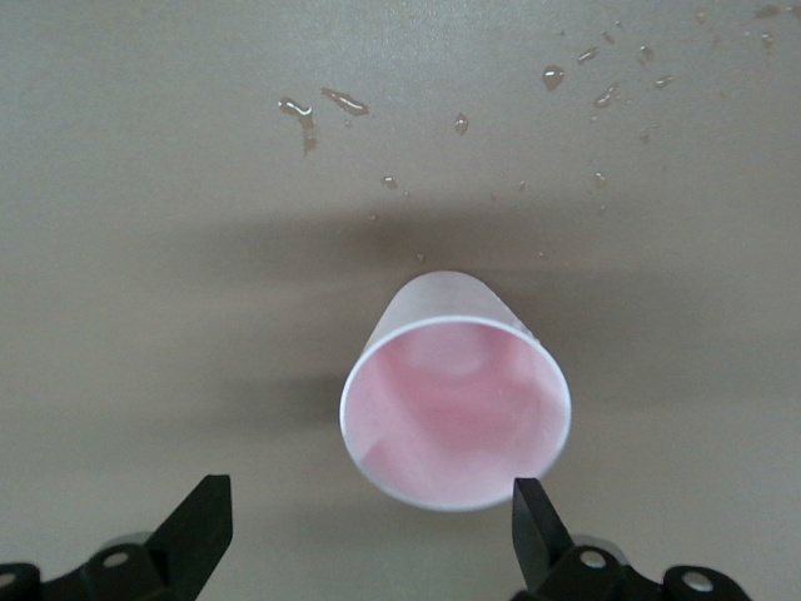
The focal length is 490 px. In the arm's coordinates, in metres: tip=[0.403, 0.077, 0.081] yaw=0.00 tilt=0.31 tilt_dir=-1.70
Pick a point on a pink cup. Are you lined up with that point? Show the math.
Pink cup: pixel (438, 445)
Where the gripper would land: (374, 484)
Error right in the picture: about 0.023 m
Error up in the picture: about -0.005 m, after correcting for the viewing angle (in raw pixels, the point is above the landing spot)
Picture right, in the arm's axes = (cos(yaw), sin(yaw)) = (cos(0.00), sin(0.00)) = (1.000, 0.000)
Picture up, in the arm's axes = (-sin(yaw), cos(yaw)) = (0.000, 1.000)
Move = error right * picture right + error up * picture up = 0.023 * (1.000, 0.000) + (-0.005) * (0.000, 1.000) = (0.023, -0.005) m
New position = tip + move = (0.403, 0.077) + (0.023, -0.005) = (0.426, 0.072) m
Distance to move = sqrt(0.023^2 + (-0.005)^2) = 0.024 m
Lined up (within 0.02 m)? 0.024 >= 0.02, so no
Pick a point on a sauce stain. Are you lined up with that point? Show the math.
Sauce stain: pixel (343, 100)
Where the gripper would land: (374, 484)
Error right in the picture: about -0.015 m
Error up in the picture: about 0.122 m
Picture right, in the arm's axes = (cos(yaw), sin(yaw)) = (cos(0.00), sin(0.00)) = (1.000, 0.000)
Picture up, in the arm's axes = (-sin(yaw), cos(yaw)) = (0.000, 1.000)
Move = error right * picture right + error up * picture up = -0.015 * (1.000, 0.000) + 0.122 * (0.000, 1.000) = (-0.015, 0.122) m
New position = tip + move = (0.403, 0.077) + (-0.015, 0.122) = (0.388, 0.199) m
Distance to move = sqrt((-0.015)^2 + 0.122^2) = 0.123 m
Lined up (within 0.02 m)? 0.123 >= 0.02, so no
